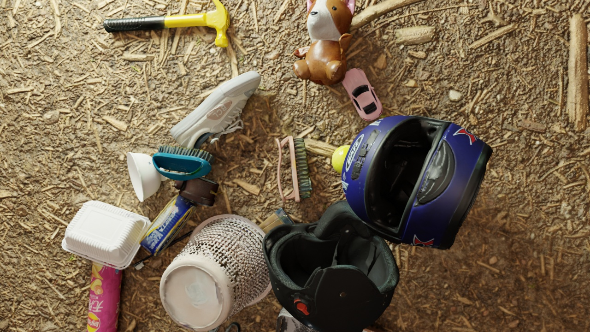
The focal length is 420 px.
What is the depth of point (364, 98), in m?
0.902
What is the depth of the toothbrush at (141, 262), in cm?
101.5
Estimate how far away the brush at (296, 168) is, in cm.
93.6
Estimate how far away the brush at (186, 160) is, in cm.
92.4
